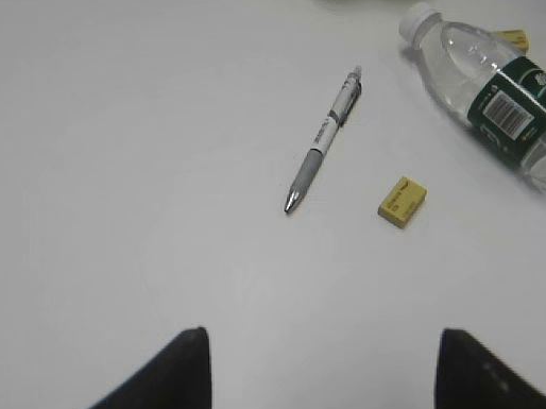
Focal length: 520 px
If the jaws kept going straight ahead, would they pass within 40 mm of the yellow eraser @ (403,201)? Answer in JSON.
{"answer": false}

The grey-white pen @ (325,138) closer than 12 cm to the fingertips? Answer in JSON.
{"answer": false}

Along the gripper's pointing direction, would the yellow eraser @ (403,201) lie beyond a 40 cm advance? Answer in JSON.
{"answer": false}

